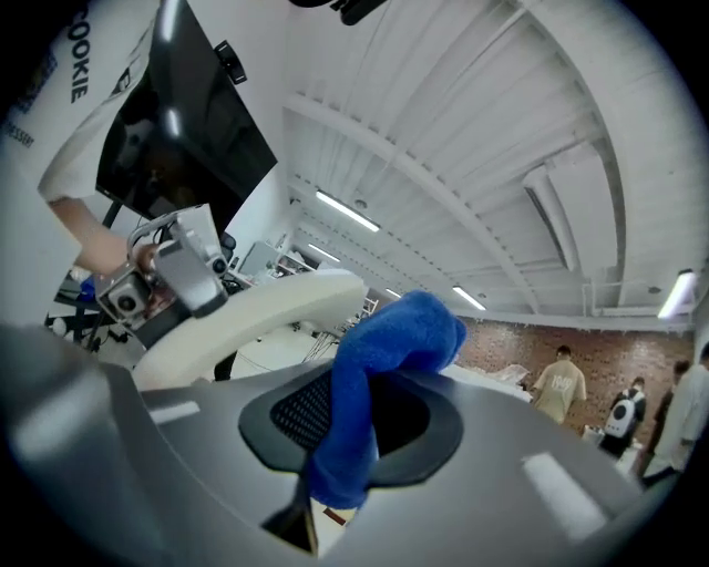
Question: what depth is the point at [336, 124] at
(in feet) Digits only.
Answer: 4.8

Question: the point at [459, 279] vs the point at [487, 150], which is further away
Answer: point at [459, 279]

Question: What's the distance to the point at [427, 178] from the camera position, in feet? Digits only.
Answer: 5.6

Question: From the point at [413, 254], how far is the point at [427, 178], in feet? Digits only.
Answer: 7.0

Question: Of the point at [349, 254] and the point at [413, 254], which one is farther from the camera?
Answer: point at [349, 254]

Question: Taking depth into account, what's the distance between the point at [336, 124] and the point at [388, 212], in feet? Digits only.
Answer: 5.4

